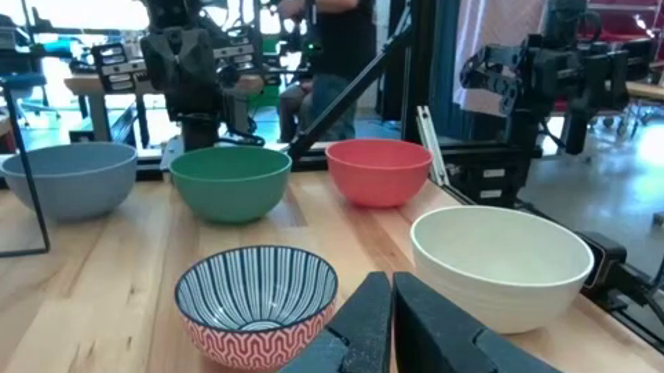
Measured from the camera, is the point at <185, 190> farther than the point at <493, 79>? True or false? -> False.
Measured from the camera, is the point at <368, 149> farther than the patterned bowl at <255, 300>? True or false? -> True.
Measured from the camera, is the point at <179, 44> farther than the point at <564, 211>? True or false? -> False.
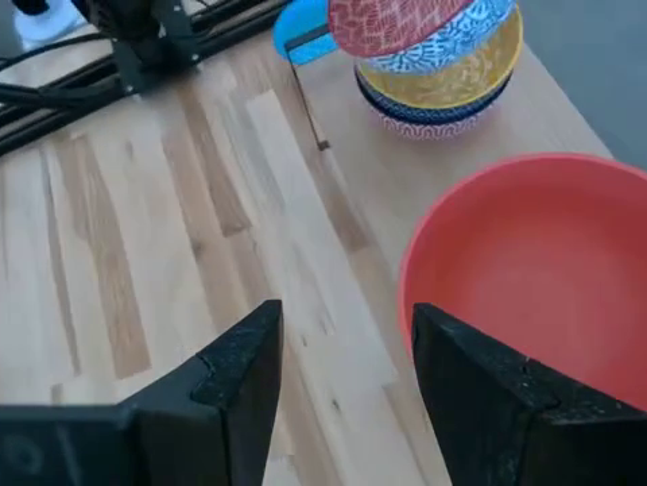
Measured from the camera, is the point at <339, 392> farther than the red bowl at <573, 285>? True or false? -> True.
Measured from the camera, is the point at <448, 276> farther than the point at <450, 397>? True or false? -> True.
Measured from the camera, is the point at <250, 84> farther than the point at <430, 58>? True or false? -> True.
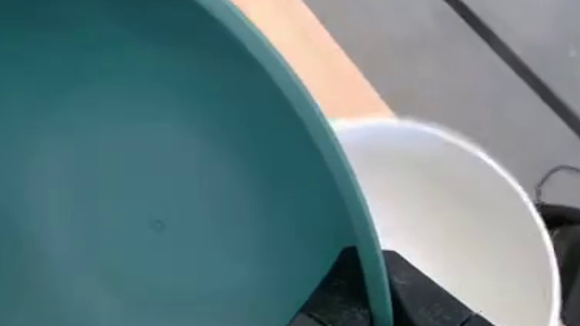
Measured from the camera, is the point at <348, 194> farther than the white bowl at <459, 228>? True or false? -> False.
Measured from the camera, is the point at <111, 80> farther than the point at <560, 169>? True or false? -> False.
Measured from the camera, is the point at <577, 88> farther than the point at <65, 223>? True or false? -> True.
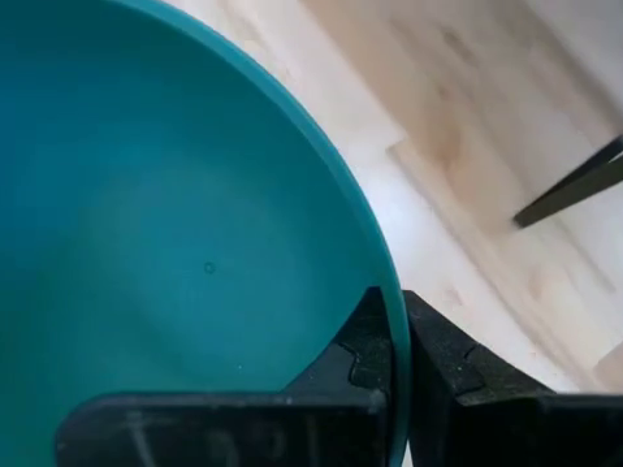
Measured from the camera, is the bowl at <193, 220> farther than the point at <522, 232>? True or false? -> False.
